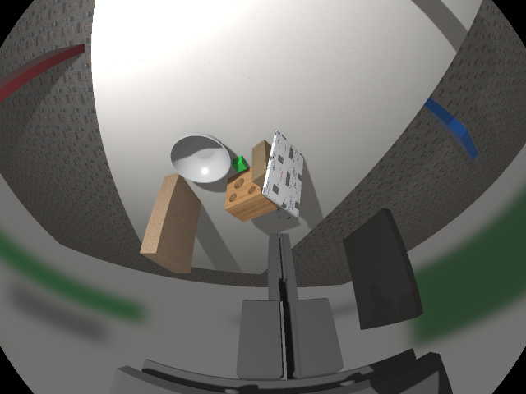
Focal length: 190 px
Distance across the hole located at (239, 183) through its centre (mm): 34 mm
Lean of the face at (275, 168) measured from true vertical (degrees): 17 degrees
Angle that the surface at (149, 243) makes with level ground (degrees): 90 degrees
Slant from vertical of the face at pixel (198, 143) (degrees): 88 degrees
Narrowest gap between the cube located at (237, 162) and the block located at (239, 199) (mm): 17 mm
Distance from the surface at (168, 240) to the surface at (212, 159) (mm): 234 mm
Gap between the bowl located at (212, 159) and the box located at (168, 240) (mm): 43 mm
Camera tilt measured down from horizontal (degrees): 39 degrees
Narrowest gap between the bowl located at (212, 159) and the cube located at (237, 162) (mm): 16 mm
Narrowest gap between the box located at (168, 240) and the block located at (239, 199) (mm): 129 mm
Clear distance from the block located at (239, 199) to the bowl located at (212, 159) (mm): 46 mm
